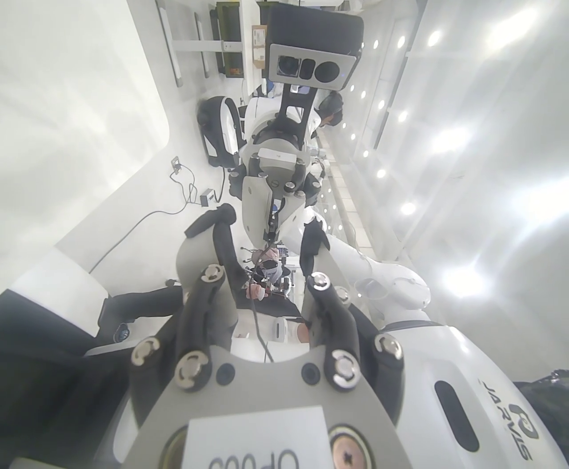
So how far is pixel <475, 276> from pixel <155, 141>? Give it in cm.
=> Roughly 480.7 cm in a straight line.
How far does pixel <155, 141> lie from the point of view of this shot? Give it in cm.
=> Its depth is about 42.8 cm.
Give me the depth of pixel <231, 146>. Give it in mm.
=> The depth is 2262 mm.
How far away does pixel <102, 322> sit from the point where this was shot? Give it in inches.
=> Approximately 25.8 in.
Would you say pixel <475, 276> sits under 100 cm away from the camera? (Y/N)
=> N
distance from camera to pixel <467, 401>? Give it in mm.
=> That's 261 mm.
